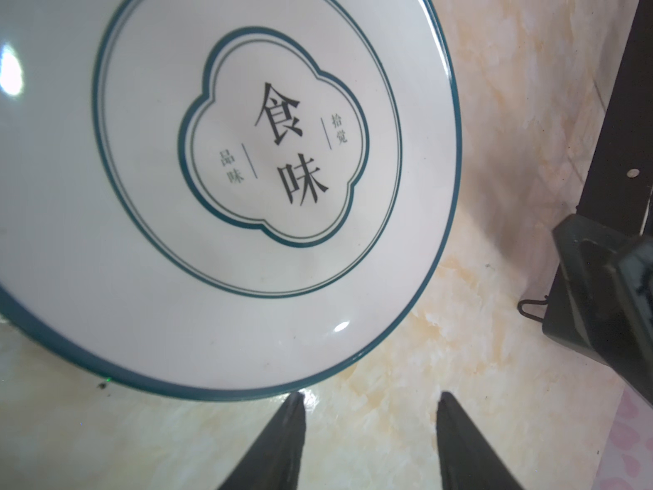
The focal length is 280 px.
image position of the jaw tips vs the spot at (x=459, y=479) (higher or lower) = higher
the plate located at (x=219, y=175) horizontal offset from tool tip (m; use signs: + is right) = -0.059
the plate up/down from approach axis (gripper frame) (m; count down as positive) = -0.062
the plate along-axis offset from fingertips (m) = 0.054
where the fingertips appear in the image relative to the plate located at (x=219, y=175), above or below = below
